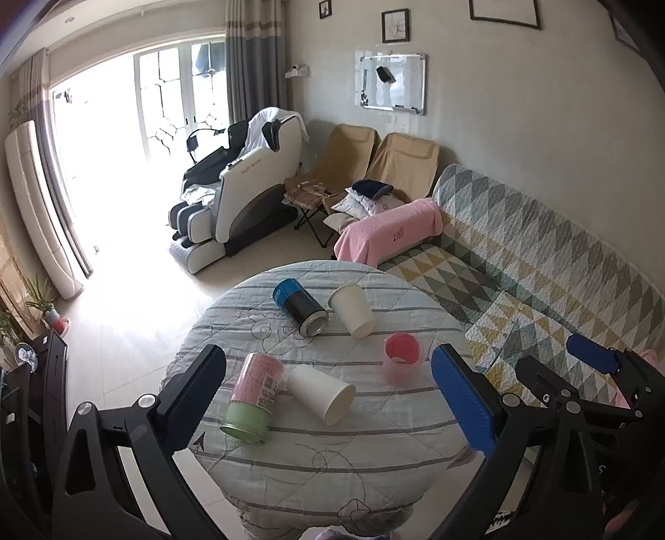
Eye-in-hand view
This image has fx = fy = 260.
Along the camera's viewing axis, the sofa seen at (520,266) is 100cm out.
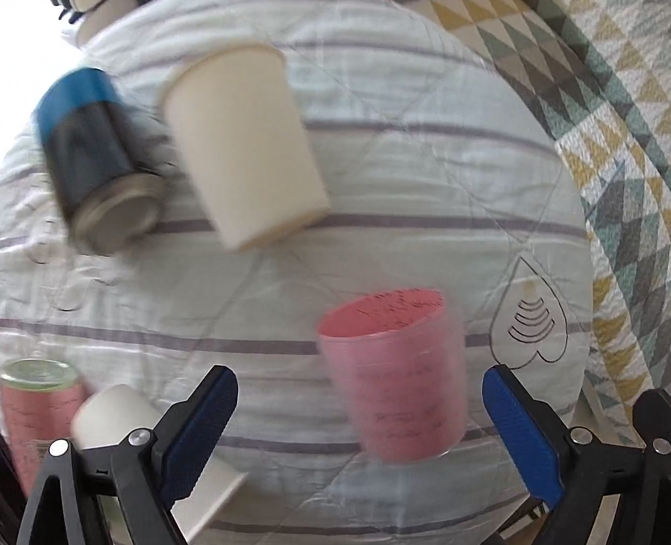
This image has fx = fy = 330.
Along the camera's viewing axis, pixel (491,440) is 17cm out.
